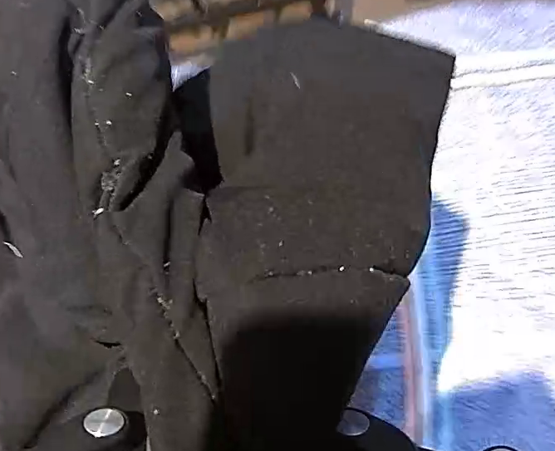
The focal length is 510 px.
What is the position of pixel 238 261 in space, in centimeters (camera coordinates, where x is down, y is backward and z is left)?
(0.7, -9.6, 0.7)

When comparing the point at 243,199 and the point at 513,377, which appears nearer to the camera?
the point at 243,199

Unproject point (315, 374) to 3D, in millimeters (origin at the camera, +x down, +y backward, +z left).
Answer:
(26, -87, -7)

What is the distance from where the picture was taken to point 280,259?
0.312 feet

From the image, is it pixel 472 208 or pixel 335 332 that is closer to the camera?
pixel 335 332

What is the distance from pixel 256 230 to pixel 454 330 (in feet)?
0.662

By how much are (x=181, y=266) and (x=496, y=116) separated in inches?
9.81

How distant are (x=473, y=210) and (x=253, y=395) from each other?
230mm

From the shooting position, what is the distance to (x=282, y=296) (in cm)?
9.1

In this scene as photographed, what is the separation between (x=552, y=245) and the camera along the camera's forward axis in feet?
0.811

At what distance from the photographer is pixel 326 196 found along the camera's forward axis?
0.100 meters

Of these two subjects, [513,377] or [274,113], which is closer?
[274,113]

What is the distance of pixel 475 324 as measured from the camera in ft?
0.859

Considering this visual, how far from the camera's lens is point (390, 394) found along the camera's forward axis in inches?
10.29

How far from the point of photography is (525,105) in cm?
27.1

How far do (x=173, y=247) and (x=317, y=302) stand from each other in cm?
3.1

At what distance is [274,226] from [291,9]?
38.20 inches

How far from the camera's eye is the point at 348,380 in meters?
0.087

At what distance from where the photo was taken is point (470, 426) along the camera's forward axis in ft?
0.793

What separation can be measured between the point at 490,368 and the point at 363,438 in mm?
201

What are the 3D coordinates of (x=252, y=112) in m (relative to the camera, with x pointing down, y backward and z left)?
(-0.025, -0.109, 0.005)
